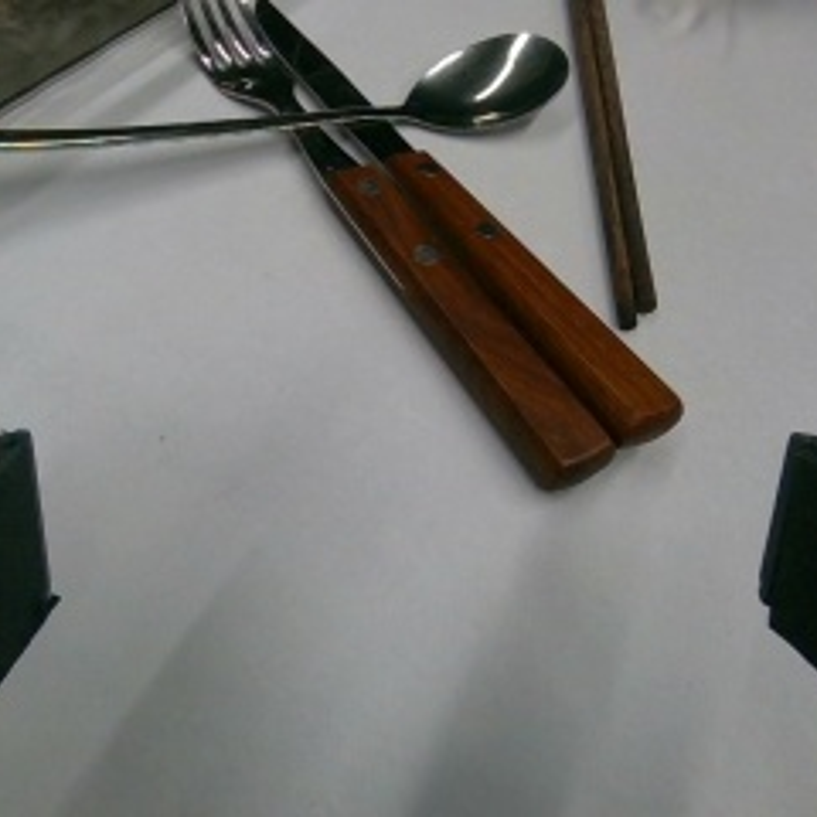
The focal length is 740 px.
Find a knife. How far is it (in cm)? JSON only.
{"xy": [556, 434], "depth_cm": 14.3}
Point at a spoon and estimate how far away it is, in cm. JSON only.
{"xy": [495, 79], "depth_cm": 21.5}
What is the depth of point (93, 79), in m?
0.217
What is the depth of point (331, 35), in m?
0.247
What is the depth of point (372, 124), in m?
0.208
